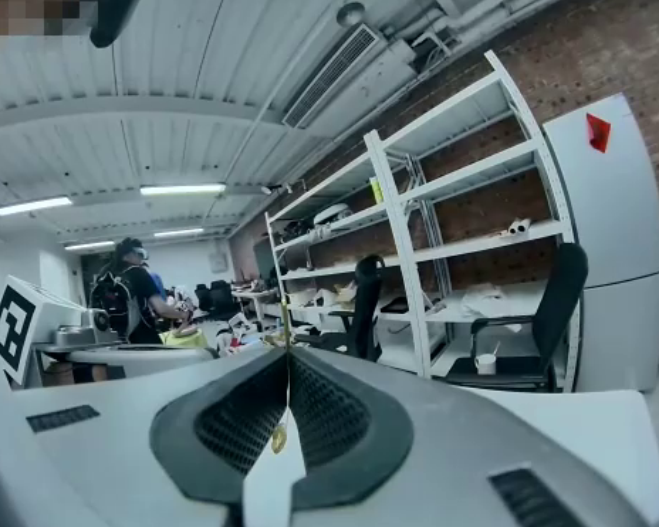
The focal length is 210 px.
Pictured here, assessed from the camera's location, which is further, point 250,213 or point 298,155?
point 250,213

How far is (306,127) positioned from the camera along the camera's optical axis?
7.064 ft

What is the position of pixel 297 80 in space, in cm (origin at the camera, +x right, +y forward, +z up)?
(-25.0, 170.5, 184.3)

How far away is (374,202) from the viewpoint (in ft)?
7.93

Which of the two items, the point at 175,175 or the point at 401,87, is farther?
the point at 175,175

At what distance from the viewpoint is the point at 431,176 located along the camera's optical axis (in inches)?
74.17

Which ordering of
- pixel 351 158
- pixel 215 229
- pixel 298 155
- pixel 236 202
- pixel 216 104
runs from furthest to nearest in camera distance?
1. pixel 215 229
2. pixel 236 202
3. pixel 298 155
4. pixel 351 158
5. pixel 216 104

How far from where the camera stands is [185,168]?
2.58 meters

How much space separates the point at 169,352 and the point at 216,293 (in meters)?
5.73

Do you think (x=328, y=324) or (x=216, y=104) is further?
(x=328, y=324)

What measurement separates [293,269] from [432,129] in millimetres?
3017

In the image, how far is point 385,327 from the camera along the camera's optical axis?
256.5 cm

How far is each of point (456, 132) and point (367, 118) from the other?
978mm

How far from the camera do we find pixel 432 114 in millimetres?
1161

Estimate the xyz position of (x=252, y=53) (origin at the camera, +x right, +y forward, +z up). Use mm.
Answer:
(-574, 1233, 1773)

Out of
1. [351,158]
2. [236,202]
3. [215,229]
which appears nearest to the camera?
[351,158]

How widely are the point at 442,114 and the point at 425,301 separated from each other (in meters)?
1.32

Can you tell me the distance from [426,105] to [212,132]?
2.42 m

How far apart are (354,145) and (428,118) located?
1418 mm

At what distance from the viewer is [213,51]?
3.520 ft

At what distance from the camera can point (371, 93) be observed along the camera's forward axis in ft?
5.76

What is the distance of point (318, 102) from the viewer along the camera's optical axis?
175.2 centimetres

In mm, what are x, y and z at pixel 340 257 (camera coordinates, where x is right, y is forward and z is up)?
(150, 3006, 77)
